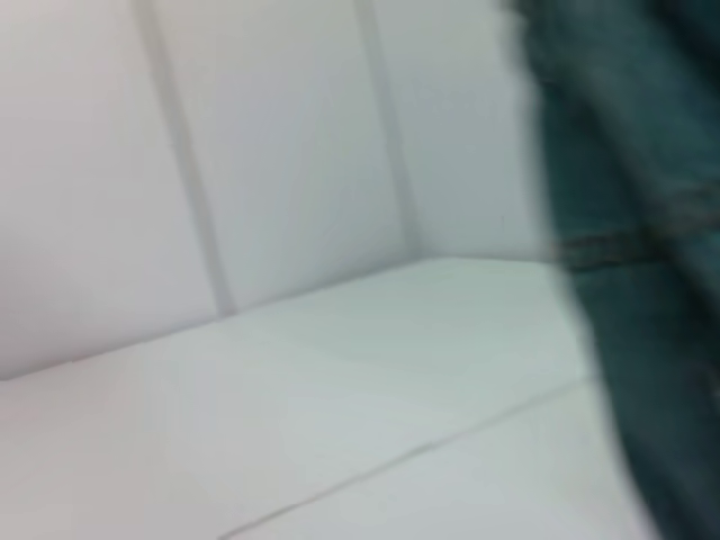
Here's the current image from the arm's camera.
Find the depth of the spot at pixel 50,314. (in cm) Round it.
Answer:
84cm from the camera.
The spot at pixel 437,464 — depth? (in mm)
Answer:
I'd estimate 424mm.
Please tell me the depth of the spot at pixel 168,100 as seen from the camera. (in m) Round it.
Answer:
Looks like 0.89m.
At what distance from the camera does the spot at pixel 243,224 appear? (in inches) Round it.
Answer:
Close to 38in.
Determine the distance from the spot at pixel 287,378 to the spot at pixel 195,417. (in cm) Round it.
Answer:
It comes to 10cm.
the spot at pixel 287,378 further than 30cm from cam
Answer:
yes
